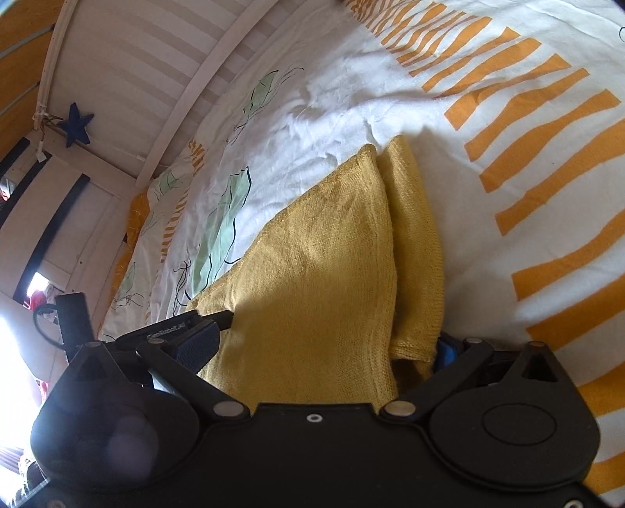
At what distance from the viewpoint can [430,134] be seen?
0.540 ft

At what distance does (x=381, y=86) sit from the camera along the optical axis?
0.790 feet

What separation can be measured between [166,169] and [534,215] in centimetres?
147.0

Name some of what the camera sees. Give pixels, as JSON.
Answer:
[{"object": "blue star", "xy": [78, 126]}]

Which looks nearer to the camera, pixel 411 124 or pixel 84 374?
pixel 84 374

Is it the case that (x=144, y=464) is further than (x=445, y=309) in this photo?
No

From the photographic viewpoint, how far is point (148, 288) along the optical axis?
2.615 feet

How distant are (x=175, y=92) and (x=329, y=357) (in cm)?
125.7

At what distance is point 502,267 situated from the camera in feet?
0.331

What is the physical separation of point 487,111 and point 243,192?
1.128ft

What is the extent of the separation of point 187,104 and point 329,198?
3.638ft

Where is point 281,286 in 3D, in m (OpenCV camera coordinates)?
(-0.024, 0.021, 0.200)

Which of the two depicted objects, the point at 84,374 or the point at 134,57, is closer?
the point at 84,374

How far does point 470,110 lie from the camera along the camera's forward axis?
0.141 meters

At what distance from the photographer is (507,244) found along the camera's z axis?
10.3 centimetres

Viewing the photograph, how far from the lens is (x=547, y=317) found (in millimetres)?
78

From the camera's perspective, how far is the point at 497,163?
119mm

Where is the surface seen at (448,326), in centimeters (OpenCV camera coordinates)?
(5.6, 3.0, 11.1)
